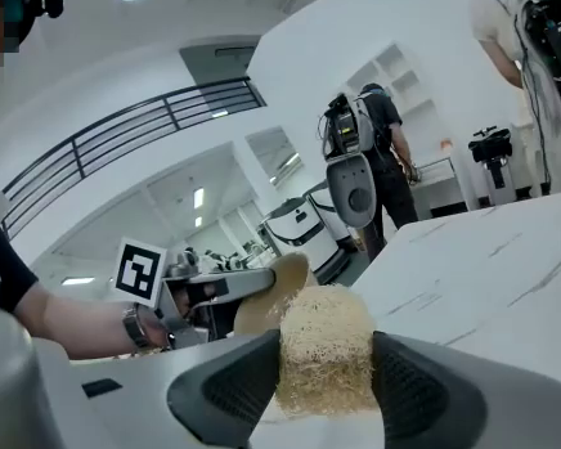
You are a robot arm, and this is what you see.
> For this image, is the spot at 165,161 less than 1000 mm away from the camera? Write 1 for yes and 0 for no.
0
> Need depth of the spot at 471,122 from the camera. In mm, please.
Somewhere near 1122 mm.
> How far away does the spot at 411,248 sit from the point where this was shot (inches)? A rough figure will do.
Its depth is about 17 in.
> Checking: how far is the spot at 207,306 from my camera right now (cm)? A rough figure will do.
Depth: 25 cm.
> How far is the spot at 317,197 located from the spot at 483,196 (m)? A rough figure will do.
roughly 1.99 m
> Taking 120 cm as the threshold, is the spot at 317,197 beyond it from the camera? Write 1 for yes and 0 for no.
1
